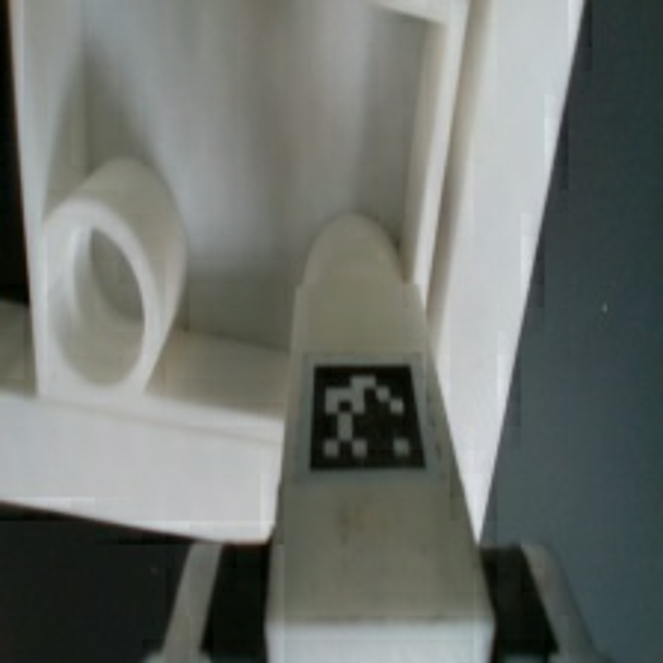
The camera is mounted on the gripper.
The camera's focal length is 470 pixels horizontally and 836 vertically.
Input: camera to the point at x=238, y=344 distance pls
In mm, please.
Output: 158 millimeters
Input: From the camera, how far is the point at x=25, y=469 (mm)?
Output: 141 millimeters
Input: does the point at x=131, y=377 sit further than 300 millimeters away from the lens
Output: nope
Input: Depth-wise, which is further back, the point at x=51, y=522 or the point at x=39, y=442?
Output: the point at x=51, y=522
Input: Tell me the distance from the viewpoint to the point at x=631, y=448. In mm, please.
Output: 171 millimeters
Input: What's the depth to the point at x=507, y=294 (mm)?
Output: 123 millimeters
